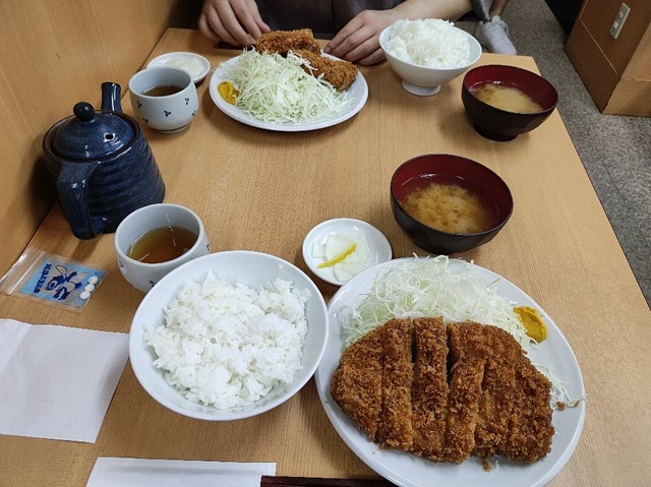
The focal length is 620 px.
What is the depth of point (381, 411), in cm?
47.4
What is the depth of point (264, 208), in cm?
66.7
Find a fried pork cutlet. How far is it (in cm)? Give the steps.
Position in the image: (447, 391)
Endpoints: (337, 369), (550, 414)
Span in pixels = √((550 - 337)² + (414 - 369)²) = 218 px
Real span ≈ 17.0 cm
Depth = focal length × real span / span in pixels = 620 × 17.0 / 218 = 48.3 cm
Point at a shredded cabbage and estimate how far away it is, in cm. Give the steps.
Position in the image: (430, 298)
Endpoints: (349, 308), (512, 304)
Span in pixels = √((512 - 349)² + (308 - 304)²) = 163 px
Real span ≈ 14.5 cm
Depth = focal length × real span / span in pixels = 620 × 14.5 / 163 = 55.2 cm
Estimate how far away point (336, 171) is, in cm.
72.4
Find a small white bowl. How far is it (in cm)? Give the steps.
Position in the image: (233, 275)
Endpoints: (131, 362), (320, 293)
Span in pixels = √((320 - 131)² + (362 - 293)²) = 201 px
Real span ≈ 16.7 cm
Depth = focal length × real span / span in pixels = 620 × 16.7 / 201 = 51.5 cm
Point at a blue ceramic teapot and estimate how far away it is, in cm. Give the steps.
Position in the image: (102, 166)
Endpoints: (102, 84), (108, 231)
Span in pixels = √((108 - 102)² + (231 - 84)²) = 147 px
Real span ≈ 13.4 cm
Depth = focal length × real span / span in pixels = 620 × 13.4 / 147 = 56.5 cm
